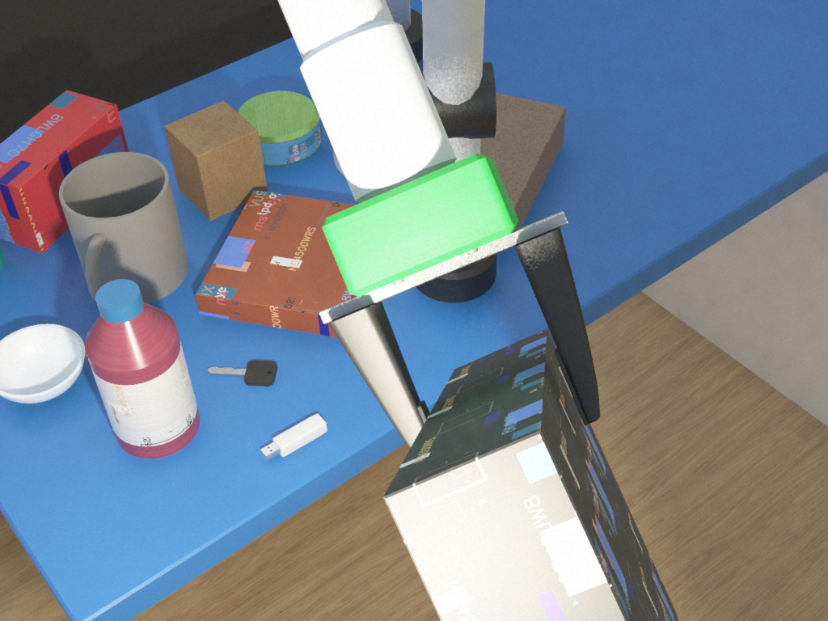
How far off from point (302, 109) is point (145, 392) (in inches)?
15.96

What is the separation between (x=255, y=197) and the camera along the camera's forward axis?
3.318 ft

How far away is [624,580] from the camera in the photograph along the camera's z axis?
41.2 centimetres

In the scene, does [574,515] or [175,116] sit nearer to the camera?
[574,515]

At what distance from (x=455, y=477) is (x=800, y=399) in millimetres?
1610

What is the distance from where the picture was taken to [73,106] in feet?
3.390

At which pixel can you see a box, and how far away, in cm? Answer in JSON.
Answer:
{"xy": [276, 266], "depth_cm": 94.5}

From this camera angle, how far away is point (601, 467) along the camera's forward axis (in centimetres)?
55.4

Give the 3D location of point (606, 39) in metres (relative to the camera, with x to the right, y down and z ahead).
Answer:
(0.212, -0.300, 1.227)

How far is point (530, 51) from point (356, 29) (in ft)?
2.568

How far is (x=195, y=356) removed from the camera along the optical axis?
2.981 feet

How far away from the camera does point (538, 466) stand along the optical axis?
0.360 m

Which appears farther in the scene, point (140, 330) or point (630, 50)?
point (630, 50)

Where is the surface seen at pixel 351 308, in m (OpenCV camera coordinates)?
(-0.028, -0.001, 0.493)

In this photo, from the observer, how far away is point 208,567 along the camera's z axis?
0.797m

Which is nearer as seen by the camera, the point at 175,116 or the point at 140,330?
the point at 140,330

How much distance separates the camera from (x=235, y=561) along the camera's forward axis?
1.676 m

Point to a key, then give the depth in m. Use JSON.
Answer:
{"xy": [251, 373], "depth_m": 0.889}

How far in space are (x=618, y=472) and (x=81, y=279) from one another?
1045 mm
